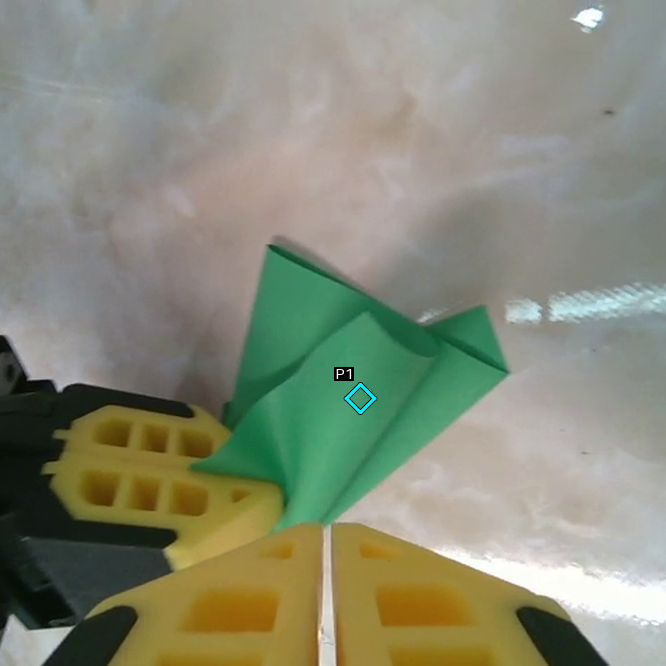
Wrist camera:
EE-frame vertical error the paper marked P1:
0.1 cm up
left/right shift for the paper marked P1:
0.8 cm right
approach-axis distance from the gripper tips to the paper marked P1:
4.7 cm
